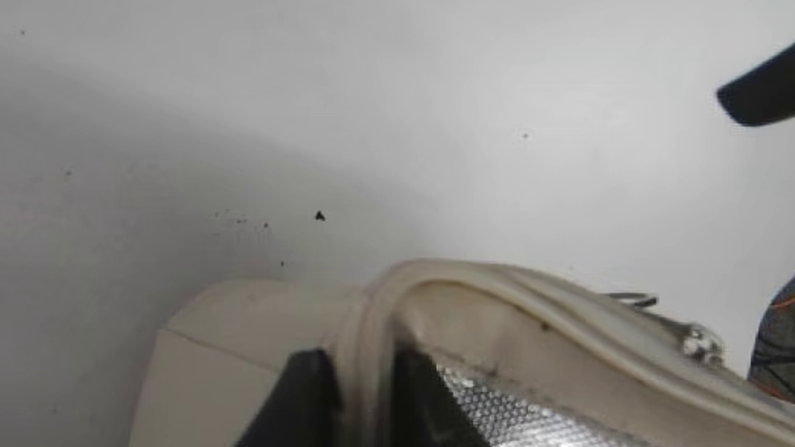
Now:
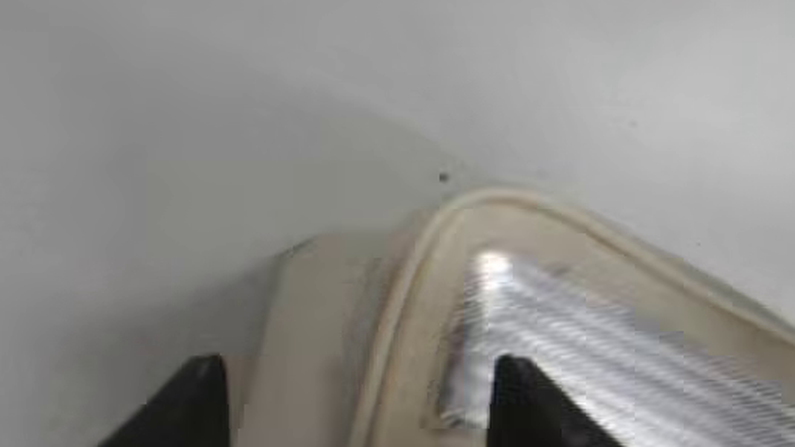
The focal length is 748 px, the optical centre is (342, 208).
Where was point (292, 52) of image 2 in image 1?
[159, 56]
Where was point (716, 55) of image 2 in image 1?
[641, 39]
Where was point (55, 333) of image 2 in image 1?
out of view
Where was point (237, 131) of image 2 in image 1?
[95, 161]
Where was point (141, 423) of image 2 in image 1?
on the gripper
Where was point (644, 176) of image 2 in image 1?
[577, 179]
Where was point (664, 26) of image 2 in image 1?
[586, 9]
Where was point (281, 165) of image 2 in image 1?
[156, 199]
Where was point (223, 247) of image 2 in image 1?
[87, 311]
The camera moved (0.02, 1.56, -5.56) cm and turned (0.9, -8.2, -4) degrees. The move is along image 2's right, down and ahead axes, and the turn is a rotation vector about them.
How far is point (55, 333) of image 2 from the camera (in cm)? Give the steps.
In image 1: out of view, so can't triangulate
Depth by eye ≈ 28.6 cm
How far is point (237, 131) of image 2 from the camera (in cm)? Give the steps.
In image 1: (95, 161)
Lens distortion: small
Corrected for the turn = (95, 161) rotated by (-0.9, 8.2, 4) degrees = (212, 161)
Disparity in y = 161 − 131 = 30 px
Pixels from centre = 161 − 208 = -47 px
Depth = (focal length × move down − pixels from centre × move ahead) / disparity = (748 × 1.56 − (-47) × (-5.56)) / 30 = (1166.88 − 261.32) / 30 = 905.56 / 30 = 30.2 cm
